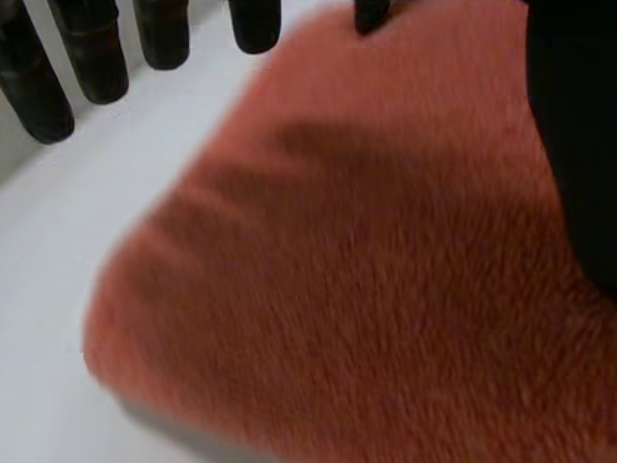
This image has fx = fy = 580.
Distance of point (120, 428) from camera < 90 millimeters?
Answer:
no
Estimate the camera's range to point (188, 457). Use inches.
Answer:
about 7.4 inches
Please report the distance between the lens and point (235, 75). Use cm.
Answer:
about 46.5 centimeters
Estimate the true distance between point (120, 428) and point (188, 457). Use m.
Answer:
about 0.041 meters
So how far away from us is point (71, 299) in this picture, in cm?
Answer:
about 31.3 centimeters
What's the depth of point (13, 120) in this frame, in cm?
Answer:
about 61.5 centimeters
